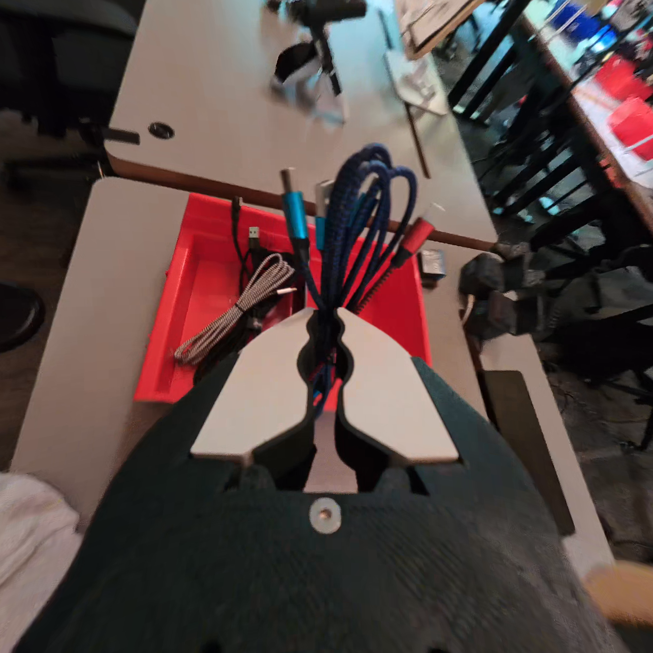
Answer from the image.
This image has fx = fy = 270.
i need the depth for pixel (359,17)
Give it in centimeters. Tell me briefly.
By my estimate, pixel (359,17) is 47.9 centimetres from the camera.
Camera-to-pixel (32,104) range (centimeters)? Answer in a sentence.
From the viewpoint of this photo, pixel (32,104) is 57.5 centimetres away.
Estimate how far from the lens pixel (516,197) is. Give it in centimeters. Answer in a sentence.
From the viewpoint of this photo, pixel (516,197) is 218.1 centimetres away.
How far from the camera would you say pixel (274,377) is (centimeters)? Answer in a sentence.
From where the picture was taken, pixel (274,377) is about 8.7 centimetres away.
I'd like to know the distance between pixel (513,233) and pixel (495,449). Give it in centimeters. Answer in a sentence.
Taking depth into account, pixel (513,233) and pixel (495,449) are 256.6 centimetres apart.
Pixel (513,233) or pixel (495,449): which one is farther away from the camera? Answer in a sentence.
Comparing pixel (495,449) and pixel (513,233), the more distant object is pixel (513,233).
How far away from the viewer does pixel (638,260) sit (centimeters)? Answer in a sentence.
From the viewpoint of this photo, pixel (638,260) is 122.0 centimetres away.
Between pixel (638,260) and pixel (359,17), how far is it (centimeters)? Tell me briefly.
The distance from pixel (359,17) to pixel (638,260) is 154.5 centimetres.
